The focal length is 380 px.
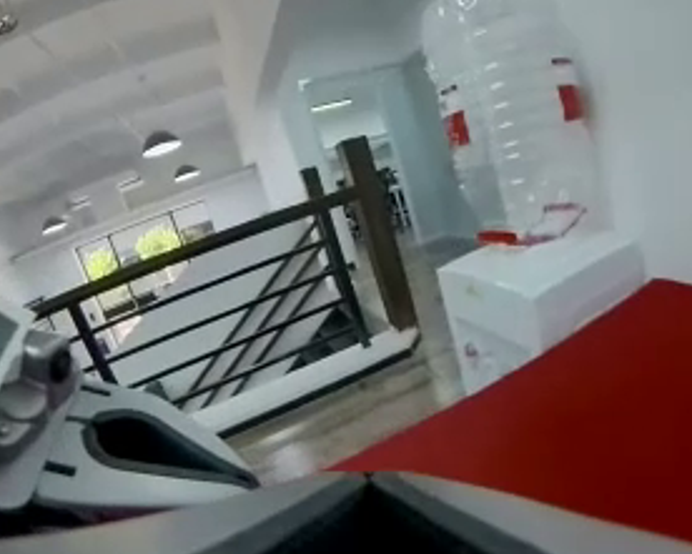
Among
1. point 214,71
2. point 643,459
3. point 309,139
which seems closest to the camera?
point 643,459

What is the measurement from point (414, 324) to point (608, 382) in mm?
1915

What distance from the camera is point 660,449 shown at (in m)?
0.284

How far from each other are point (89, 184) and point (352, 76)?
3.691 meters

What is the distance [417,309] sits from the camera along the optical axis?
287.0cm

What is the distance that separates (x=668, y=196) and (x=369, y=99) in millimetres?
4453

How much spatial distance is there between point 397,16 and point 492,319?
175.55 inches

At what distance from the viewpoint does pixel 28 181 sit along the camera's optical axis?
4.261 meters

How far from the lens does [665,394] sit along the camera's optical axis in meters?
0.342

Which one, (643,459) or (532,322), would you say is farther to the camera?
(532,322)

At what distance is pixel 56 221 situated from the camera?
439.7 cm

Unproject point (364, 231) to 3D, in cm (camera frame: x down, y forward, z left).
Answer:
(-25.8, 214.2, -10.7)

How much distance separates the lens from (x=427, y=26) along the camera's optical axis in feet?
1.881

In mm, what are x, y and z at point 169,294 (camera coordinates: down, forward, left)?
(110, 2311, 1135)

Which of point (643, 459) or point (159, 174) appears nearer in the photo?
point (643, 459)

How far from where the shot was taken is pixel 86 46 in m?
3.438

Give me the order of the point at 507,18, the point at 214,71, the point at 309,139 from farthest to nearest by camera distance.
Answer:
the point at 214,71 → the point at 309,139 → the point at 507,18

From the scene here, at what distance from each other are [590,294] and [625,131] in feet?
0.946

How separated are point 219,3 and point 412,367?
416.2cm

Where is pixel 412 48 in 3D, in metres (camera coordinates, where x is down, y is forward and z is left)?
(-2.626, 3.939, -0.746)

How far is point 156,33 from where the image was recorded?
12.397 feet

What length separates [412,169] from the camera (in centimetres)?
455.5

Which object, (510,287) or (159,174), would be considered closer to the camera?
(510,287)
